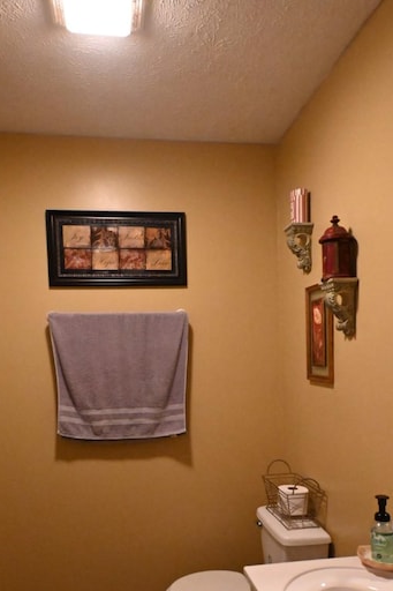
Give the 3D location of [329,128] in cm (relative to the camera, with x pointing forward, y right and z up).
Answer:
(196, 51, 60)

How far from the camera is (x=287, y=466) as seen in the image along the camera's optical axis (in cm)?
230

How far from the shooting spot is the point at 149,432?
2231 millimetres

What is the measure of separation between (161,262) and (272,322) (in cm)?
65

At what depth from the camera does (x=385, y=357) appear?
1466mm

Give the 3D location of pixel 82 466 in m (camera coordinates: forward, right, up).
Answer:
(2.20, -0.57, -0.86)

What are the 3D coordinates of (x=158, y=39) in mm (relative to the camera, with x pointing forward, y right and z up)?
(1769, -129, 820)

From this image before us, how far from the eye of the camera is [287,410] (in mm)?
2330

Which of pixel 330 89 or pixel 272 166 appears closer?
pixel 330 89

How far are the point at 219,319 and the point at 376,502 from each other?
1.23m

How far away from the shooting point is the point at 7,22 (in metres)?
1.67

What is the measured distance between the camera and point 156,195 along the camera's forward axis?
246cm

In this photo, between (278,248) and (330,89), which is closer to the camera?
(330,89)

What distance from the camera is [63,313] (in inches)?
88.3

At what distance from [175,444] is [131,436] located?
237mm

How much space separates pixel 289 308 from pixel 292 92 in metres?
0.90

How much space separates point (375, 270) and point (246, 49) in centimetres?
90

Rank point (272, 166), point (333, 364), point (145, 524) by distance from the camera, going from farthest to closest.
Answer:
1. point (272, 166)
2. point (145, 524)
3. point (333, 364)

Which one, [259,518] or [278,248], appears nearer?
[259,518]

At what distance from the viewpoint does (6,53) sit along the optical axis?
1.82 metres

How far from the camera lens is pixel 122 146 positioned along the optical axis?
8.08 ft

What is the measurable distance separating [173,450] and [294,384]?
694 millimetres

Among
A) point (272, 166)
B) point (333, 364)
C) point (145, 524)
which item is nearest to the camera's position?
point (333, 364)
